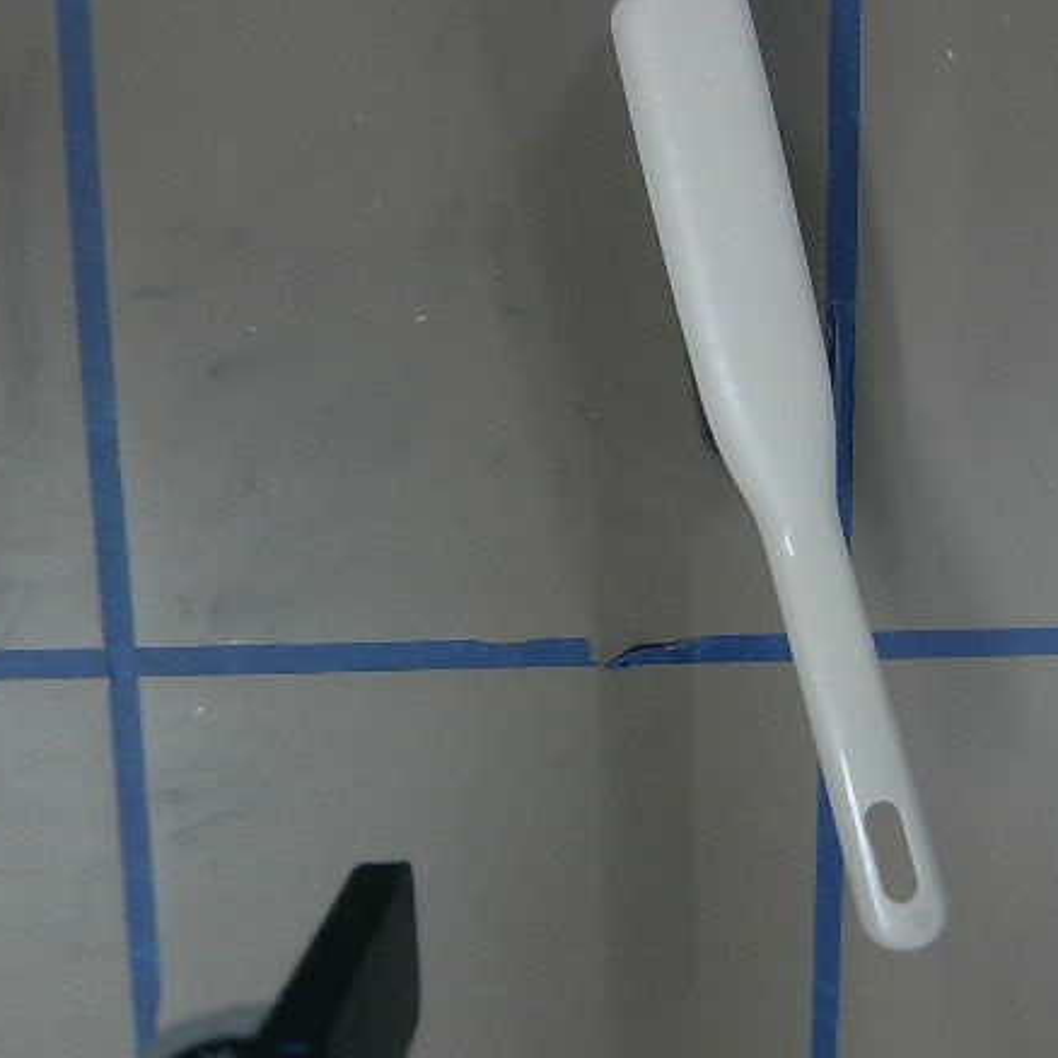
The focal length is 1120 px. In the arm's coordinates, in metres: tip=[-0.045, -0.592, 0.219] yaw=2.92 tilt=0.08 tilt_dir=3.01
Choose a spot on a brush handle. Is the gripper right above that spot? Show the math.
Brush handle: pixel (696, 90)
Spot straight below the gripper: (655, 595)
Gap right in the image: about 0.010 m
Gap up in the image: about 0.152 m
Image right, in the arm's axes = (cos(yaw), sin(yaw)) = (cos(2.92), sin(2.92)) = (-0.976, 0.220)
Image up, in the arm's axes = (-sin(yaw), cos(yaw)) = (-0.220, -0.976)
Move = gap right * image right + gap up * image up = 0.010 * (-0.976, 0.220) + 0.152 * (-0.220, -0.976) = (-0.043, -0.146) m
Target = tip + move = (-0.045, -0.592) + (-0.043, -0.146) = (-0.088, -0.738) m
Length of the move = sqrt((-0.043)^2 + (-0.146)^2) = 0.152 m
Lined up (within 0.02 m)? 0.152 >= 0.02, so no
